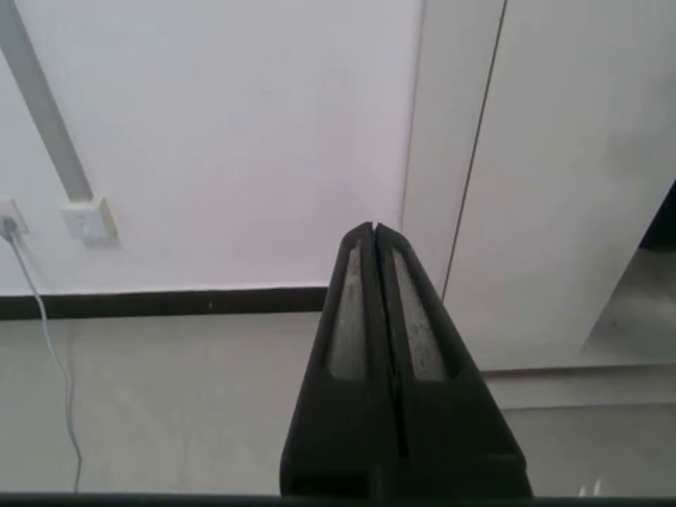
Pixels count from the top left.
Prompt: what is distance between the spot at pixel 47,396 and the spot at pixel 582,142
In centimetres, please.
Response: Roughly 81.0 centimetres.

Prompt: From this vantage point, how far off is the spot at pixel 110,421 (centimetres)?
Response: The depth is 68.6 centimetres.

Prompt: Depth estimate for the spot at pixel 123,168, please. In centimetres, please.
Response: Estimated at 63.9 centimetres.

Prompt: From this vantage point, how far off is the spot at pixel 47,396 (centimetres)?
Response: Estimated at 71.1 centimetres.

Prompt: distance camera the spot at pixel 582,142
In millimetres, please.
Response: It's about 401 millimetres away.

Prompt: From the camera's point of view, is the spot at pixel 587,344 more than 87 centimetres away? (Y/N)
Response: N

